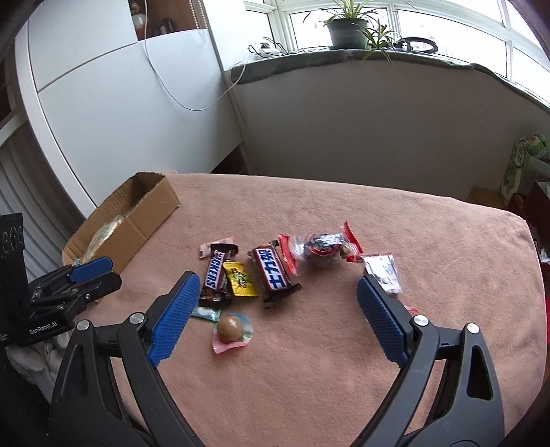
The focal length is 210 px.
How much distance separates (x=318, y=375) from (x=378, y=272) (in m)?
0.106

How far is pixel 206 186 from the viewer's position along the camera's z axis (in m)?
0.395

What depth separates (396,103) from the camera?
503 millimetres

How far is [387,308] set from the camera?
0.075 m

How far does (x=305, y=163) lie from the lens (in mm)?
810

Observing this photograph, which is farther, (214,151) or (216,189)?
(214,151)

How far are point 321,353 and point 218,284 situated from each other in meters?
0.127

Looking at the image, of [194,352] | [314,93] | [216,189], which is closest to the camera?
[194,352]

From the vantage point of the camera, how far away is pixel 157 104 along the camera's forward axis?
466 millimetres

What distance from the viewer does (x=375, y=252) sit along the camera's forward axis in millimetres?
218

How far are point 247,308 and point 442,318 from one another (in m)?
0.203

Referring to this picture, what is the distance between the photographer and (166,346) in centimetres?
6.5

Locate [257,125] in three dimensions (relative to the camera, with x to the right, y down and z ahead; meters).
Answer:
(-0.073, -0.362, 0.777)

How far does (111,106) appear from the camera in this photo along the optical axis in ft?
1.127

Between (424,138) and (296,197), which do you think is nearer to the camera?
(296,197)

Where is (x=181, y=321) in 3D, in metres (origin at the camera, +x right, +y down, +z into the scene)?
(-0.044, 0.049, 0.083)

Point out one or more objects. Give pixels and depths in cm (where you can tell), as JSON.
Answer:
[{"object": "white cabinet", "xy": [120, 102], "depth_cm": 36.2}, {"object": "clear red-edged pack", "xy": [321, 249]}, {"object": "round ball candy", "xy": [231, 326], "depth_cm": 17.6}, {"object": "yellow packet", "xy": [242, 283], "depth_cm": 21.6}, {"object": "green candy", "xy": [206, 313], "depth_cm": 20.3}, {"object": "pink cloth", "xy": [327, 378], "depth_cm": 13.8}]

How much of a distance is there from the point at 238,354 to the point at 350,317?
0.370ft
